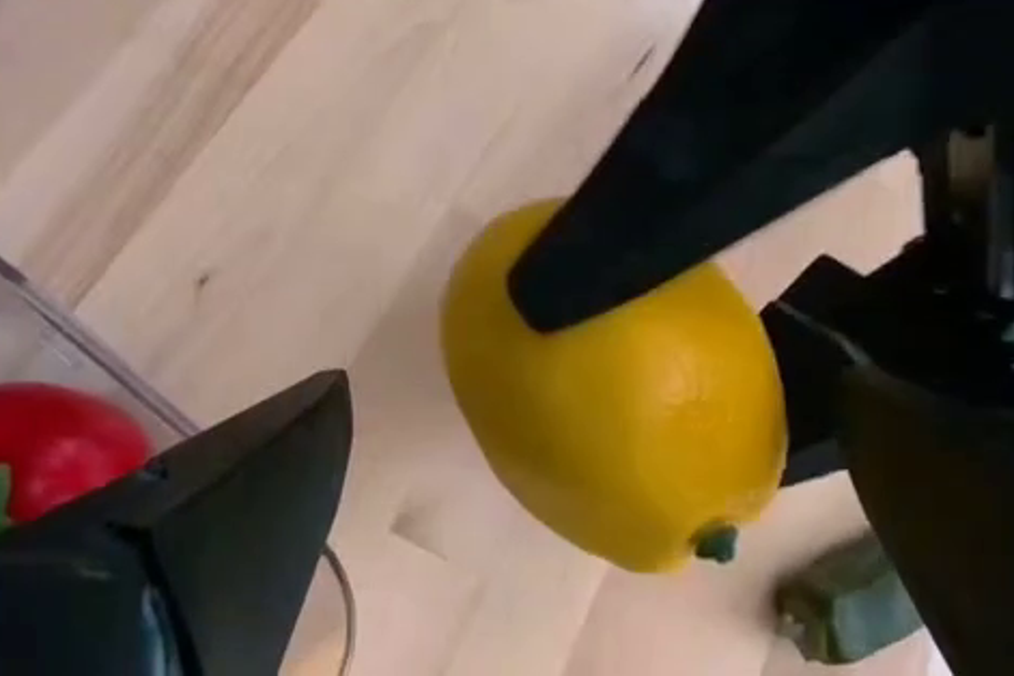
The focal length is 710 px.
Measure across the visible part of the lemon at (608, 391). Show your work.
Physical span ≈ 5.7 cm
Endpoints: (443, 323), (783, 463)
Apparent span = √((783 − 443)² + (463 − 323)²) = 368 px
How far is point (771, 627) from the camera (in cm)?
33.6
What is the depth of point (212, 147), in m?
0.278
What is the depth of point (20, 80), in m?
0.257
